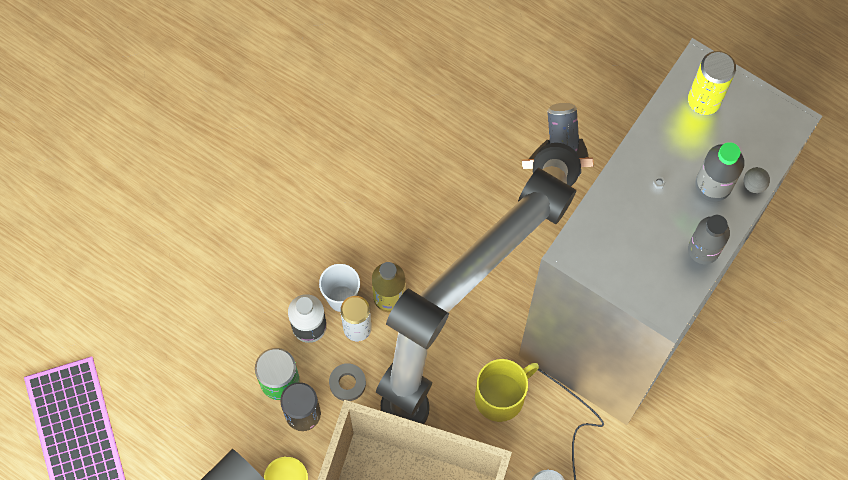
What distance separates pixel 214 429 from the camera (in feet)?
10.223

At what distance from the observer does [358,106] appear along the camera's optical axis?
3.311 metres

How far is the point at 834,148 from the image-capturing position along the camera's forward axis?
3288 millimetres

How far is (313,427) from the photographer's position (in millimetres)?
3111

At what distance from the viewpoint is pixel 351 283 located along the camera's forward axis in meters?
3.163

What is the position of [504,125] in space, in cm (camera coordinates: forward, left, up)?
(330.0, -15.7, 22.3)

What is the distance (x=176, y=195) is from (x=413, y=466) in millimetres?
694

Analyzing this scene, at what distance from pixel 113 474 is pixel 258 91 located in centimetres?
79.4

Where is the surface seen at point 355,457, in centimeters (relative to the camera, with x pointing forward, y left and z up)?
(309.8, 12.5, -39.7)

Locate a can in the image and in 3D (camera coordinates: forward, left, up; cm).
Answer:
(711,82), at (252.8, -42.8, 23.5)

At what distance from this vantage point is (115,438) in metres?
3.110

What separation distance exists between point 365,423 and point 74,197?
0.747 m

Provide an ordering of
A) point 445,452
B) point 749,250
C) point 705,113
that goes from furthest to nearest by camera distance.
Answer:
1. point 749,250
2. point 445,452
3. point 705,113

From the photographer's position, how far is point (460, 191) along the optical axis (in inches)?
128.28

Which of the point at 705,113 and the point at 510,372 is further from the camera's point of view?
the point at 510,372

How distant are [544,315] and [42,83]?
1153 mm

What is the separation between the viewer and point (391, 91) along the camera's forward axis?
3321 mm

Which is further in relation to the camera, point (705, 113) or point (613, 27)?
point (613, 27)
